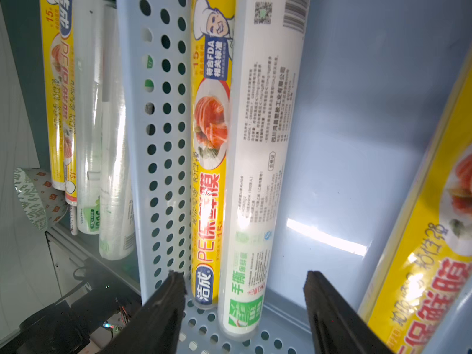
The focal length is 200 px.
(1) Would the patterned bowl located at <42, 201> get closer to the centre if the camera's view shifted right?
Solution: no
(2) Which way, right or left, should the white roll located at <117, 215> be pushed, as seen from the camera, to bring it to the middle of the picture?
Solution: right
